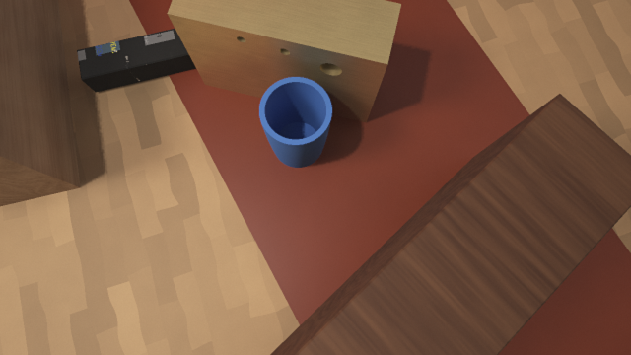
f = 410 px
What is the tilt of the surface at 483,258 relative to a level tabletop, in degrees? 0
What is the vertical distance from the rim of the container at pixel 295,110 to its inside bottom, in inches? 2.2
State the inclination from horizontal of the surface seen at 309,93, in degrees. 89
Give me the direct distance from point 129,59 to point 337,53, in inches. 5.9
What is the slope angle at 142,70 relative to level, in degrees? 89
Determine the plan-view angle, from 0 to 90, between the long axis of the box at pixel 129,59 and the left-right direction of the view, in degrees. 15
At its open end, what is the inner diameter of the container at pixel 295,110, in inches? 1.3
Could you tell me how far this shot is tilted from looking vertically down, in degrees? 14
